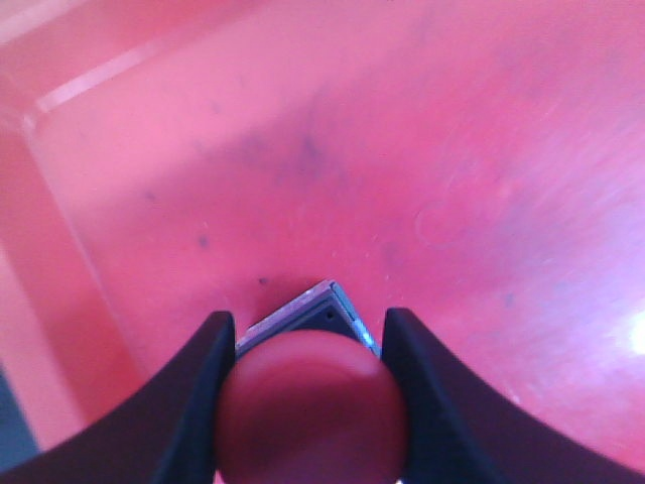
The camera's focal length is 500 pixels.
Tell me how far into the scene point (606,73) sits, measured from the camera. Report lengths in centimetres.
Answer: From where the picture was taken, point (606,73) is about 19.2 centimetres away.
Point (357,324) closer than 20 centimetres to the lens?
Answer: Yes.
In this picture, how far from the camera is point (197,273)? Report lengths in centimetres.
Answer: From the lens, point (197,273) is about 18.6 centimetres away.
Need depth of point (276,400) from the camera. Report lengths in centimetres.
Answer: From where the picture was taken, point (276,400) is about 9.3 centimetres away.
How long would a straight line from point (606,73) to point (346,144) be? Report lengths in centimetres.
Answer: The actual distance between point (606,73) and point (346,144) is close to 10.3 centimetres.
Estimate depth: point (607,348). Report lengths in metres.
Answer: From the viewpoint of this photo, point (607,348) is 0.181 metres away.
